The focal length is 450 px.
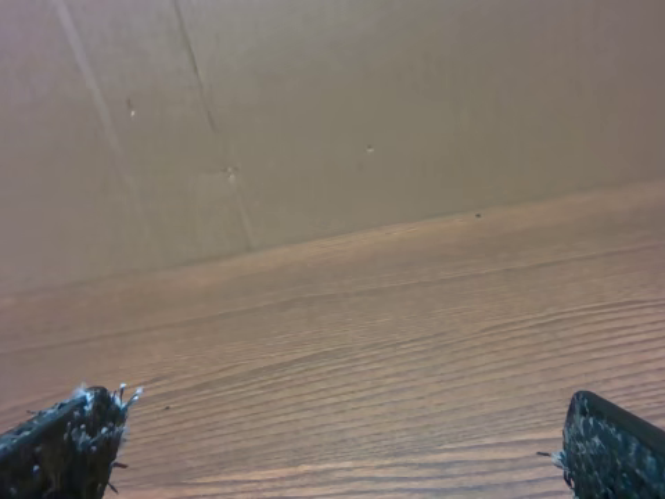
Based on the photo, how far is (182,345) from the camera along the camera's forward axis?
18.76 inches

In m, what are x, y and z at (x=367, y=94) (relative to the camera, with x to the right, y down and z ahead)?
(0.045, -0.195, 0.564)

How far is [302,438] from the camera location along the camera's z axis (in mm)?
330

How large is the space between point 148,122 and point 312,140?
21.4cm

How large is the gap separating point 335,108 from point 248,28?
140mm

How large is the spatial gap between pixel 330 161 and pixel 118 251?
0.342 meters

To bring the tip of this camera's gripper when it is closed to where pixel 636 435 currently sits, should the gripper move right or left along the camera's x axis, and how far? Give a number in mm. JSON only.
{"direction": "right", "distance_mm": 46}

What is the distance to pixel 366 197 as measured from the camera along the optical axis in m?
0.622

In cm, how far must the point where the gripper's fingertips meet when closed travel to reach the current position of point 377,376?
28.6

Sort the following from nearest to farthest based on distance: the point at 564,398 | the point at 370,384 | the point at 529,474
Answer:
the point at 529,474 < the point at 564,398 < the point at 370,384

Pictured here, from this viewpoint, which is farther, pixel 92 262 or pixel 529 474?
pixel 92 262

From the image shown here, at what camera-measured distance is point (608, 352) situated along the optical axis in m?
0.335

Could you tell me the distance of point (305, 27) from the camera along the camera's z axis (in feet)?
1.754

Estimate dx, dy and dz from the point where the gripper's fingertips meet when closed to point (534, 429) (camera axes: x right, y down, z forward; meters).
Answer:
(0.131, 0.085, 0.198)

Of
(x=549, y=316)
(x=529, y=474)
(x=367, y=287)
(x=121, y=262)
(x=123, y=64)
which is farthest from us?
(x=121, y=262)

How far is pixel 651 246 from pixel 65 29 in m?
0.708

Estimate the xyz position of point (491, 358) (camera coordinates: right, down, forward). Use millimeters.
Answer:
(128, 88, 359)

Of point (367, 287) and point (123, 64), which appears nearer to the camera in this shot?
point (367, 287)

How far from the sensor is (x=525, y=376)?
1.096ft

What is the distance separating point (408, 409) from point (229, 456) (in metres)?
0.135

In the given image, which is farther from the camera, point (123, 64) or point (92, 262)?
point (92, 262)

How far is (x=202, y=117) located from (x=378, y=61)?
0.772 ft

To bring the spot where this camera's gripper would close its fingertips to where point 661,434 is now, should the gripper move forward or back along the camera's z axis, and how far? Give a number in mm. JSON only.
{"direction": "back", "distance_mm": 25}

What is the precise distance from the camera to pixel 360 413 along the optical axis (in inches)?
13.34

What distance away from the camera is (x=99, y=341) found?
52.1cm

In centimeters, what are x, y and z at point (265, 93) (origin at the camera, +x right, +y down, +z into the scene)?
(-8.4, -19.7, 57.0)

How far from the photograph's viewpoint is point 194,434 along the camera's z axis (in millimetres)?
357
